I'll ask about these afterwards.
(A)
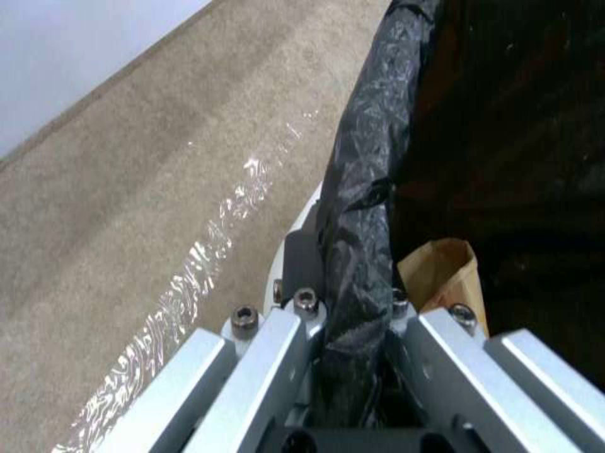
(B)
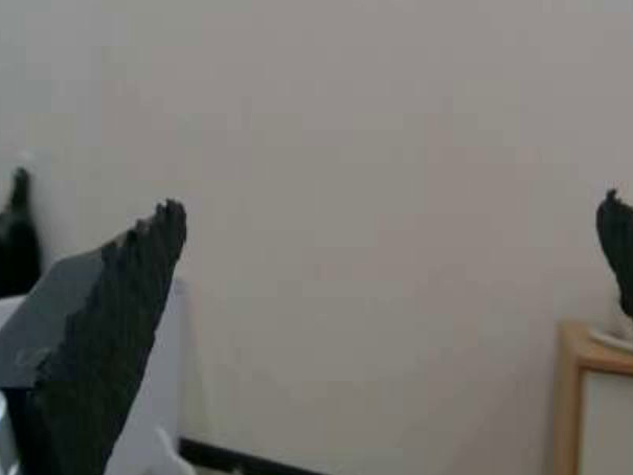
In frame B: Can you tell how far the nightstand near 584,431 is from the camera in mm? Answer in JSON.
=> {"value_mm": 783}
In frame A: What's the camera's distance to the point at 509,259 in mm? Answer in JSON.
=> {"value_mm": 219}
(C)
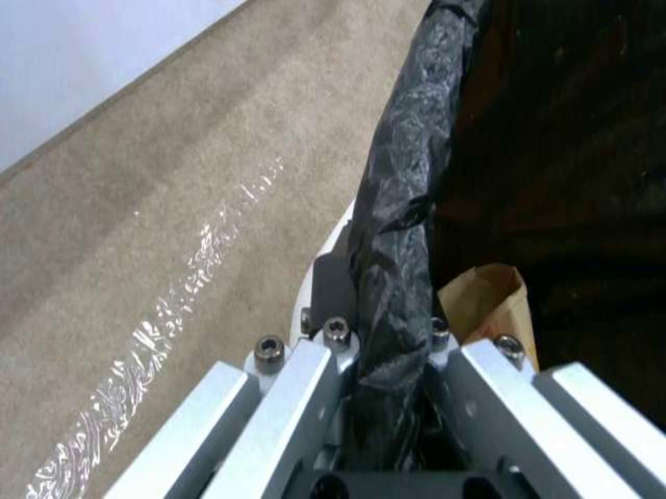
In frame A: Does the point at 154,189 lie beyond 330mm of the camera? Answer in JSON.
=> {"value": true}
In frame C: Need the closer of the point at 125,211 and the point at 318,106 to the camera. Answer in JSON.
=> {"value": "point at 125,211"}
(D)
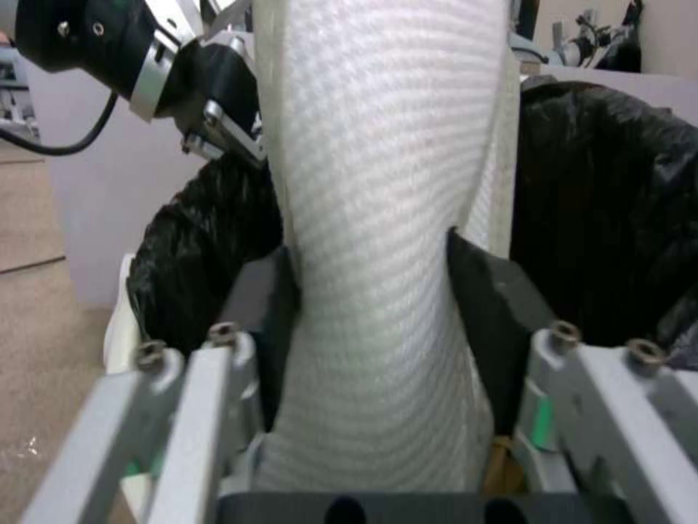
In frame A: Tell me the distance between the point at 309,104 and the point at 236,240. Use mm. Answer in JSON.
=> {"value_mm": 240}
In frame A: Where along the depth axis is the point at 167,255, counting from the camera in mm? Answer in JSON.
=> {"value_mm": 400}
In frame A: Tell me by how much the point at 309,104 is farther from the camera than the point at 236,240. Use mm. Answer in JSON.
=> {"value_mm": 124}
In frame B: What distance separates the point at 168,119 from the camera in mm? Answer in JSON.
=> {"value_mm": 1482}
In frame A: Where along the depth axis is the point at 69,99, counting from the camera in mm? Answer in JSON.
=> {"value_mm": 419}
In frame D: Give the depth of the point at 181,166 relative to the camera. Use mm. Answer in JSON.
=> {"value_mm": 641}
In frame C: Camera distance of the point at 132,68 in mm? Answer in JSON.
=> {"value_mm": 537}
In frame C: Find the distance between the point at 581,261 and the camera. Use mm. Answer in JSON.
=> {"value_mm": 206}
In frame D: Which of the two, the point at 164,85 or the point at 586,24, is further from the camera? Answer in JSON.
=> {"value": "point at 586,24"}
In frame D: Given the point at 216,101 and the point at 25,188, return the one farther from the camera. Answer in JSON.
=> {"value": "point at 25,188"}
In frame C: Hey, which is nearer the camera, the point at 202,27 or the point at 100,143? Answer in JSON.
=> {"value": "point at 100,143"}
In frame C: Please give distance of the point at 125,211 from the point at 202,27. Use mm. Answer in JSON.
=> {"value_mm": 321}
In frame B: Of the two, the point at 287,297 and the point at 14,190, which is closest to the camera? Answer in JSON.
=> {"value": "point at 287,297"}
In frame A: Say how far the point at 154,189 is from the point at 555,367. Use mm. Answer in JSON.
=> {"value_mm": 447}
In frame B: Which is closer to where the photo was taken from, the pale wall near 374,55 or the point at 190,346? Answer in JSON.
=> {"value": "pale wall near 374,55"}
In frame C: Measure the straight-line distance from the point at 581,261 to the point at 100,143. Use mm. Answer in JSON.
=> {"value_mm": 591}
